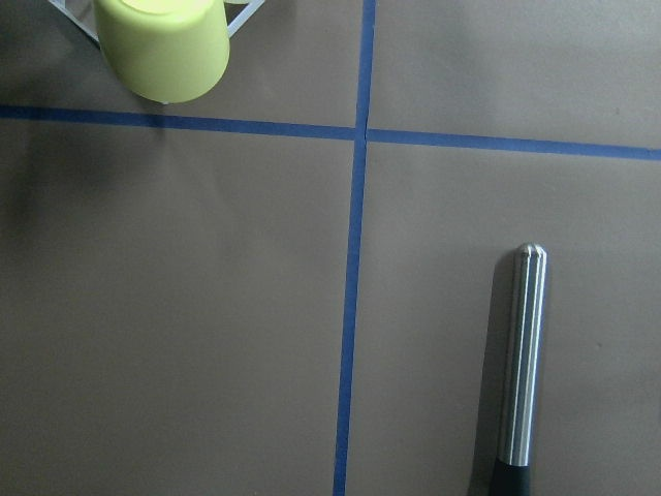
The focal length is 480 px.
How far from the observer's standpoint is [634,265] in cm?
39.0

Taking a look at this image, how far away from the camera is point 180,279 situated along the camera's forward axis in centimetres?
37.5

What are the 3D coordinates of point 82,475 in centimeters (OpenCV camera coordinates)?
(-19.7, 17.8, 37.9)

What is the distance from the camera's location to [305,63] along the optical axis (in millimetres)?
371

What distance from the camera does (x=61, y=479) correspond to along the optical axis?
378mm

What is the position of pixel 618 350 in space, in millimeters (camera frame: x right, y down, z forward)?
(235, 82, 393)

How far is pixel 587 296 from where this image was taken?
1.278ft

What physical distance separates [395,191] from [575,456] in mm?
265

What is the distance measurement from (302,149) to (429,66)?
11.8 cm

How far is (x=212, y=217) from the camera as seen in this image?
374 millimetres

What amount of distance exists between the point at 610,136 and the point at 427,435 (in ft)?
0.925

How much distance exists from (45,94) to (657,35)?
48.2cm

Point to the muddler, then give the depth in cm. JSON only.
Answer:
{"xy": [520, 361], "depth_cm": 37.4}

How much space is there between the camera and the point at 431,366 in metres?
0.387

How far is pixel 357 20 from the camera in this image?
0.371 m
